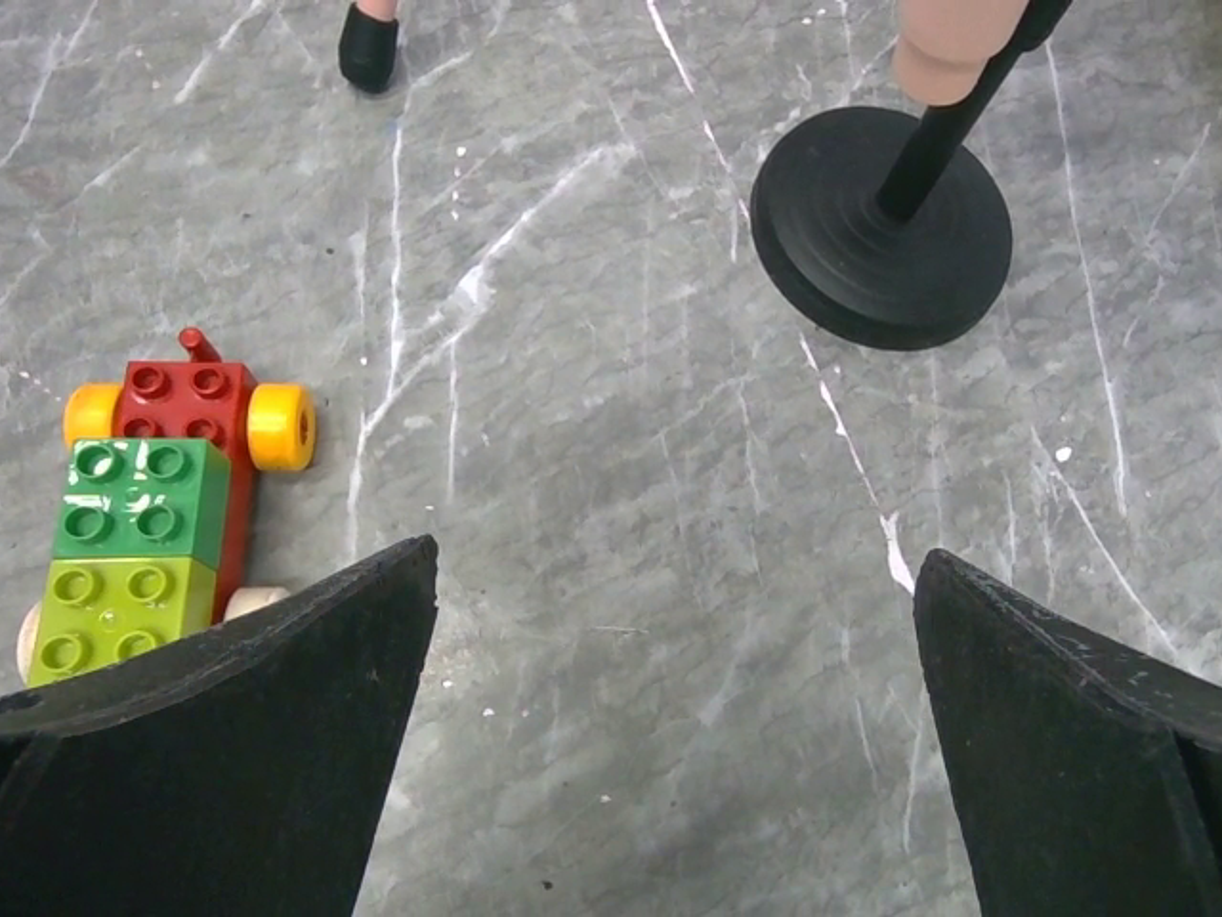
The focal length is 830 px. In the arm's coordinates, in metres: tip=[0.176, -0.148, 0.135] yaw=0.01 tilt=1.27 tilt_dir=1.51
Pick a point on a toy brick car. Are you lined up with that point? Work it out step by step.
Toy brick car: pixel (161, 497)
Where the gripper would land if lowered vertically: (602, 660)
Gap right in the picture ≈ -0.120 m
Gap up in the picture ≈ 0.030 m
Picture right, in the arm's axes = (cos(yaw), sin(yaw)) = (cos(0.01), sin(0.01)) = (1.000, 0.010)
Picture up, in the arm's axes = (-sin(yaw), cos(yaw)) = (-0.010, 1.000)
Move = gap right * picture right + gap up * picture up = -0.120 * (1.000, 0.010) + 0.030 * (-0.010, 1.000) = (-0.120, 0.029) m
New position = tip + move = (0.176, -0.148) + (-0.120, 0.029) = (0.056, -0.119) m
Distance to move = sqrt((-0.120)^2 + 0.029^2) = 0.123 m
Lined up (within 0.02 m)? 0.123 >= 0.02, so no
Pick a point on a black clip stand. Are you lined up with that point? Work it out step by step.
Black clip stand: pixel (881, 230)
Where the gripper would land if lowered vertically: (602, 660)
Gap right in the picture ≈ 0.098 m
Gap up in the picture ≈ 0.166 m
Picture right, in the arm's axes = (cos(yaw), sin(yaw)) = (cos(0.01), sin(0.01)) = (1.000, 0.010)
Picture up, in the arm's axes = (-sin(yaw), cos(yaw)) = (-0.010, 1.000)
Move = gap right * picture right + gap up * picture up = 0.098 * (1.000, 0.010) + 0.166 * (-0.010, 1.000) = (0.096, 0.167) m
New position = tip + move = (0.176, -0.148) + (0.096, 0.167) = (0.272, 0.019) m
Distance to move = sqrt(0.096^2 + 0.167^2) = 0.193 m
Lined up (within 0.02 m)? 0.193 >= 0.02, so no
